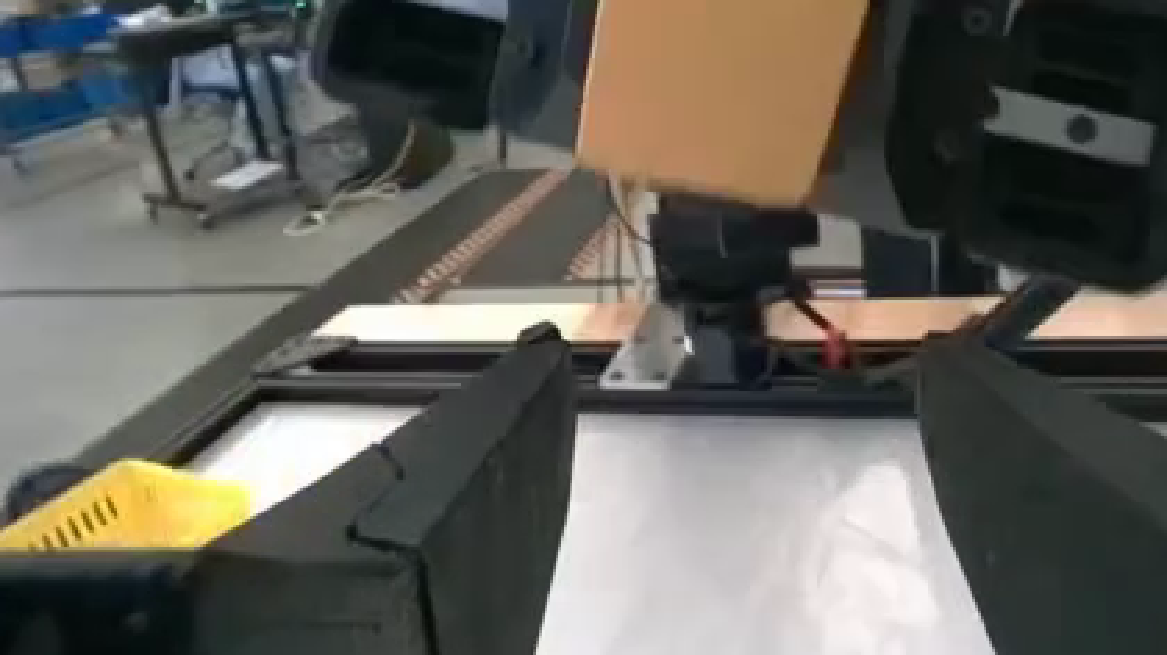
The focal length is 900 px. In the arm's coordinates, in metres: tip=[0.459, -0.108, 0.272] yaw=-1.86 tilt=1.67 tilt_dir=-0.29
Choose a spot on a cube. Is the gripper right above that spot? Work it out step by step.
Cube: at (718, 37)
Where the gripper would land: (752, 366)
Gap right in the picture ≈ -0.001 m
Gap up in the picture ≈ 0.005 m
Picture right, in the arm's axes = (cos(yaw), sin(yaw)) = (cos(-1.86), sin(-1.86)) = (-0.285, -0.958)
Picture up, in the arm's axes = (-sin(yaw), cos(yaw)) = (0.958, -0.285)
Move = gap right × picture right + gap up × picture up = -0.001 × (-0.285, -0.958) + 0.005 × (0.958, -0.285) = (0.005, 0.000) m
New position = tip + move = (0.459, -0.108) + (0.005, 0.000) = (0.464, -0.108) m
Length of the move = √(0.005² + 0.000²) = 0.005 m
Lined up (within 0.02 m)? 0.005 < 0.02, so yes
